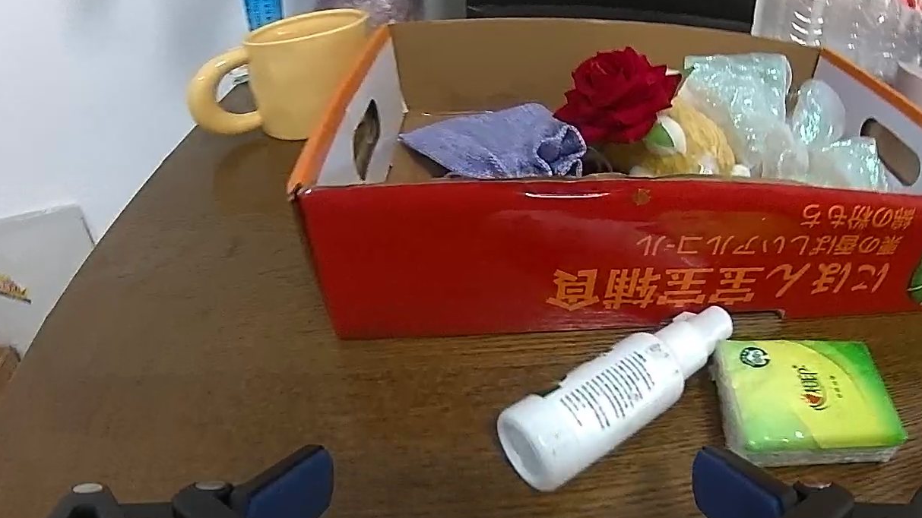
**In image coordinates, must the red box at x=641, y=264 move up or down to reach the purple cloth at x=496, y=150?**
up

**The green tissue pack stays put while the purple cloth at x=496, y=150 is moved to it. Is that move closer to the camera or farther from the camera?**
closer

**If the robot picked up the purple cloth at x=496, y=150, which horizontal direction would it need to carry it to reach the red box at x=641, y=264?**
right

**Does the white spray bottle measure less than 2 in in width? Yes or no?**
yes

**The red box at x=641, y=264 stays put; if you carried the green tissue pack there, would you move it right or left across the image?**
left

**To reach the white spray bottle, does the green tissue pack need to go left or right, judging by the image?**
left

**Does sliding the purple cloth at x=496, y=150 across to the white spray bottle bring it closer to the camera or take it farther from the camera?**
closer

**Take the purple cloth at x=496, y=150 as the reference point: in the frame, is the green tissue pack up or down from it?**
down

